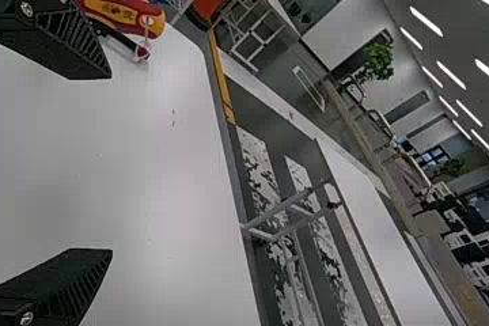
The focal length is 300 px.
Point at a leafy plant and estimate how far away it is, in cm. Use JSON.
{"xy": [376, 71], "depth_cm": 705.3}
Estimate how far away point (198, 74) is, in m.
0.814
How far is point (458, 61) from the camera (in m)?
5.888
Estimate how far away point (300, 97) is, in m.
5.088
